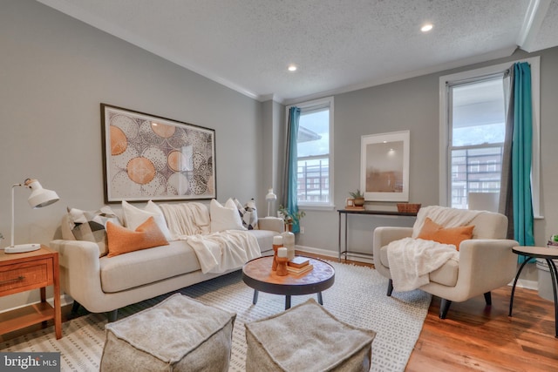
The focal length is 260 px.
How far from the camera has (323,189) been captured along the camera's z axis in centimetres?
432

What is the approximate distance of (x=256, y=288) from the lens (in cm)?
179

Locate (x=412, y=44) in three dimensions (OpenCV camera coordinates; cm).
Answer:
(147, -155, 284)

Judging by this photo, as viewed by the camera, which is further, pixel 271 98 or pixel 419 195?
pixel 271 98

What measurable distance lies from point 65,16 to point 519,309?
15.6ft

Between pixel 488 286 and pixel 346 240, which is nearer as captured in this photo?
pixel 488 286

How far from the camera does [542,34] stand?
241 cm

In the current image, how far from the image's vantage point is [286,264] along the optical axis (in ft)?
6.33

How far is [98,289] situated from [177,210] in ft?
4.23

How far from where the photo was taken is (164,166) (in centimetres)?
305

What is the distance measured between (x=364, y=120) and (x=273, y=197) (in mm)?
1809

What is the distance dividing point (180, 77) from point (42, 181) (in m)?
1.86

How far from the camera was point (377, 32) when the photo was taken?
262cm

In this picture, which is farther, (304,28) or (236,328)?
(304,28)

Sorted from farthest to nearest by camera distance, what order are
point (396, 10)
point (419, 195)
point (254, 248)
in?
point (419, 195) > point (254, 248) > point (396, 10)

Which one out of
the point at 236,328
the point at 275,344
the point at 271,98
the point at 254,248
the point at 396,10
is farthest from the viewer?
the point at 271,98

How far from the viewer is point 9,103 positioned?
6.56 feet

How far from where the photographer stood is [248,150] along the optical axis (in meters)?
4.26

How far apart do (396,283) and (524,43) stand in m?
2.86

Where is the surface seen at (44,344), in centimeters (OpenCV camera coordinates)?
(-155, 105, 171)

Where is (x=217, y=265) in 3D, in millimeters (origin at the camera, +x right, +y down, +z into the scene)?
(-587, 758, 2465)

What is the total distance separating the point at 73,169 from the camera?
7.66 feet

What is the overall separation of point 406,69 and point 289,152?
6.79 feet
